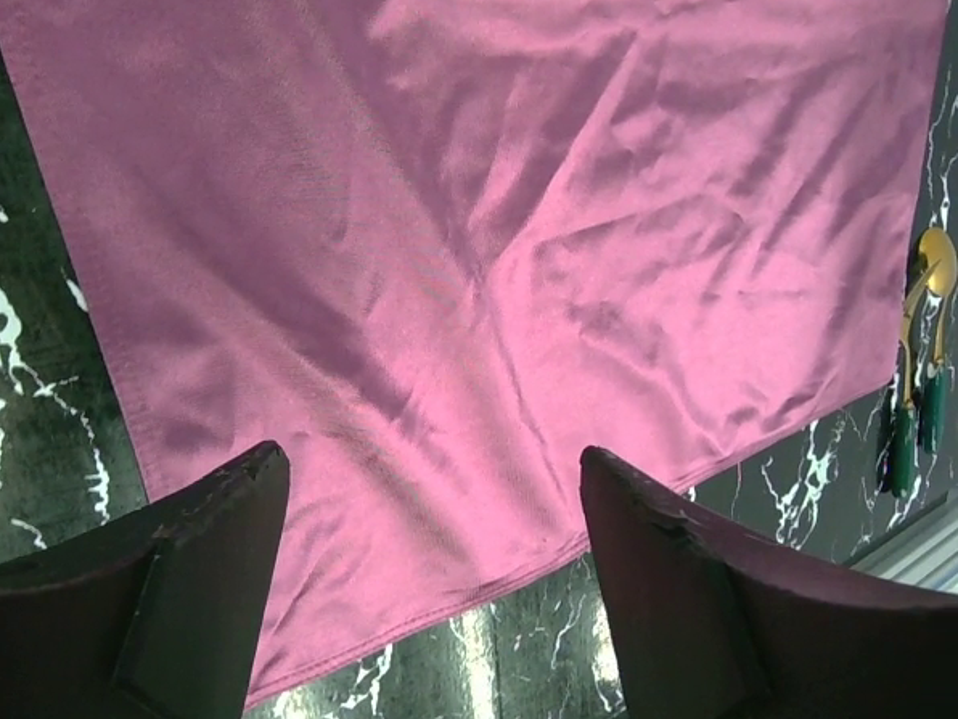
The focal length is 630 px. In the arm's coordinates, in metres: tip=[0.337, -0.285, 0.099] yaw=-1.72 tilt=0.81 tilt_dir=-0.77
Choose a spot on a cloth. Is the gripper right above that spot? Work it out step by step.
Cloth: at (438, 238)
Spot straight below the gripper: (311, 382)
Error right in the picture ≈ 0.049 m
Error up in the picture ≈ 0.049 m
Picture right, in the arm's axes = (cos(yaw), sin(yaw)) = (cos(-1.72), sin(-1.72)) = (-0.149, -0.989)
Picture up, in the arm's axes = (-sin(yaw), cos(yaw)) = (0.989, -0.149)
Move = error right · picture right + error up · picture up = 0.049 · (-0.149, -0.989) + 0.049 · (0.989, -0.149) = (0.041, -0.056) m
Target = tip + move = (0.337, -0.285) + (0.041, -0.056) = (0.378, -0.341) m
Distance to move = √(0.041² + (-0.056)²) = 0.069 m
Lined up (within 0.02 m)? 0.069 ≥ 0.02, so no
